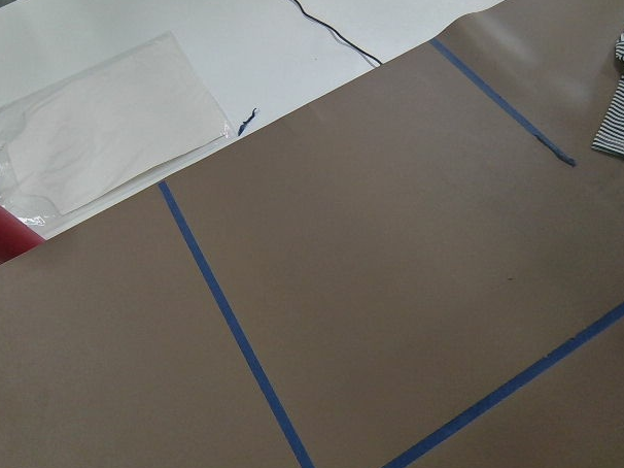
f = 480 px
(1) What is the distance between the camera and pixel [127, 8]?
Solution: ~0.923 meters
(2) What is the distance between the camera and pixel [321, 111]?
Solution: ~0.609 meters
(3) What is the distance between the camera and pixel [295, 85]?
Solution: ~0.779 meters
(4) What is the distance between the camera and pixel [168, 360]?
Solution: ~0.480 meters
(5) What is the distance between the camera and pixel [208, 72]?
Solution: ~0.814 meters
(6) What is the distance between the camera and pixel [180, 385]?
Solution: ~0.467 meters
